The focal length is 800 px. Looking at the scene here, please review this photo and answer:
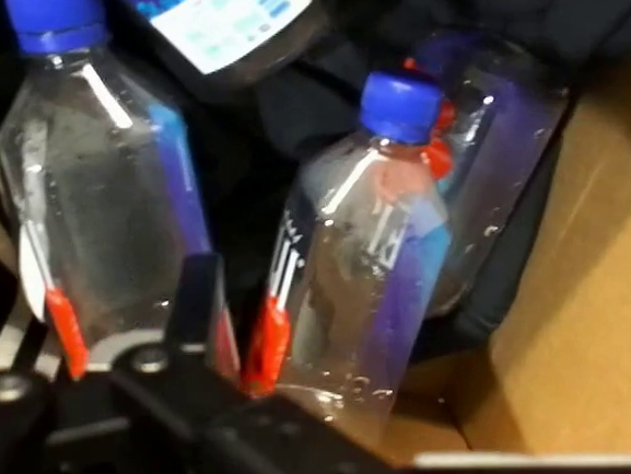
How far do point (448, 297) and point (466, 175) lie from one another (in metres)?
0.073

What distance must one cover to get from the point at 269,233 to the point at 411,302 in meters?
0.073

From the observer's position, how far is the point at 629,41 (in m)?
0.349

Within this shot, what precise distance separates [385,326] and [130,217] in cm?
11.9

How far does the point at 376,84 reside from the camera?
1.008ft

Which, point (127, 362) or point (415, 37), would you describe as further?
point (415, 37)

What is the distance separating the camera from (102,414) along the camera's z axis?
0.112m

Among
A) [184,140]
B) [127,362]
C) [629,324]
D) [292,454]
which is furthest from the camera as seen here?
[629,324]

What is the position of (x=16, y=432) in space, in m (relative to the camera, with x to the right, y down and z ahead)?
(-0.037, 0.024, 0.098)

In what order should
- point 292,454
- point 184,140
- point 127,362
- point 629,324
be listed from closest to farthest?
point 292,454 < point 127,362 < point 184,140 < point 629,324

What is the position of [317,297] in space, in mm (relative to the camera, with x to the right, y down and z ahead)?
(1, 24, 329)

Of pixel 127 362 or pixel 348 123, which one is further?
pixel 348 123

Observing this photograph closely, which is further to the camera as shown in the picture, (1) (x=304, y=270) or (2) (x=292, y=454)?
(1) (x=304, y=270)

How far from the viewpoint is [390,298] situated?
331 millimetres

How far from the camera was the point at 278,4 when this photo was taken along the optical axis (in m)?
0.283

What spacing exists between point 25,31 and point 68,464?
19.2 centimetres

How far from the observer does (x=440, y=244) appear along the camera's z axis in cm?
33.0

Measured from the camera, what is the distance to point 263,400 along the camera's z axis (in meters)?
0.100

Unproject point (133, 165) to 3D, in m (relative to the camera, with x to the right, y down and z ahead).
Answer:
(-0.062, -0.024, 0.272)

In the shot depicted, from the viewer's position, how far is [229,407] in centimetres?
10.0

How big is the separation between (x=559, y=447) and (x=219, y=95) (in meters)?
0.219

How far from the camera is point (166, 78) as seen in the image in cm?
31.8

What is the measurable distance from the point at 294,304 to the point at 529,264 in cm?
15.7
